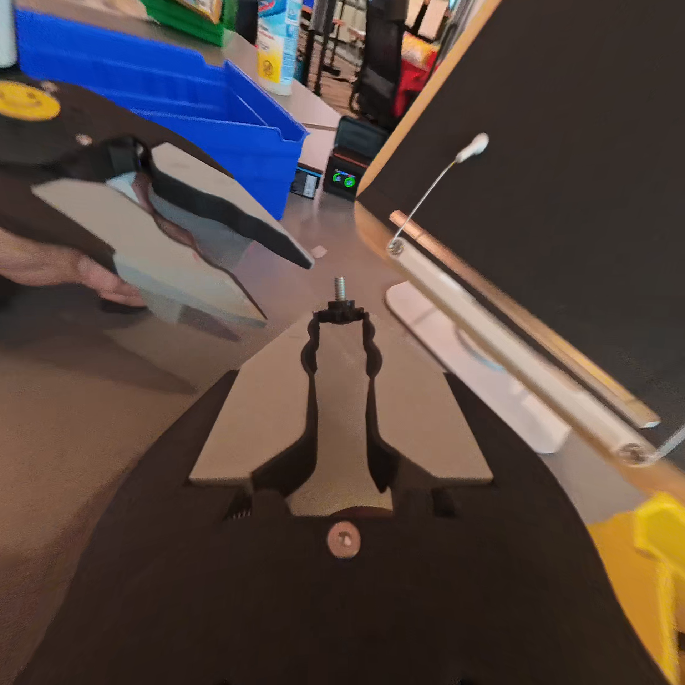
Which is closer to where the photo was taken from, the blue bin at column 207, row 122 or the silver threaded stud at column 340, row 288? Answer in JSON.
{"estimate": "silver threaded stud"}
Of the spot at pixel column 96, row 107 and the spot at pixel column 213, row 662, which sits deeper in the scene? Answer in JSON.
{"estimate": "spot at pixel column 96, row 107"}
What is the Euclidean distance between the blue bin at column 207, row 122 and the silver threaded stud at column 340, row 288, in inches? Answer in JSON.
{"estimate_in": 8.2}
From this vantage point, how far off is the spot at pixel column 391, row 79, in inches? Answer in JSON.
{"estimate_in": 77.6}
